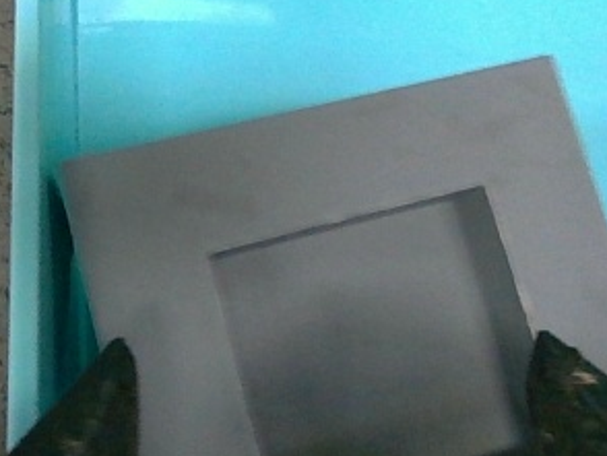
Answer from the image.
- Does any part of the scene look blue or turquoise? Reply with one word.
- Yes
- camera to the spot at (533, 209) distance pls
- 16.0 centimetres
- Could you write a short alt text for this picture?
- A gray block with a square recess sits in a bright turquoise container, with dark gripper tips at the lower corners.
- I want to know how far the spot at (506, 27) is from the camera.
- 28.3 centimetres
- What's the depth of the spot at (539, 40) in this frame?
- 28.4 centimetres
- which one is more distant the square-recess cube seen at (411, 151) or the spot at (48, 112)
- the square-recess cube seen at (411, 151)
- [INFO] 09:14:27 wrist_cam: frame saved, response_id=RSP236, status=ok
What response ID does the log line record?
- The log line records the response ID RSP236.
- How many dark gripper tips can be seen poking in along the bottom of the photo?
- Two gripper tips
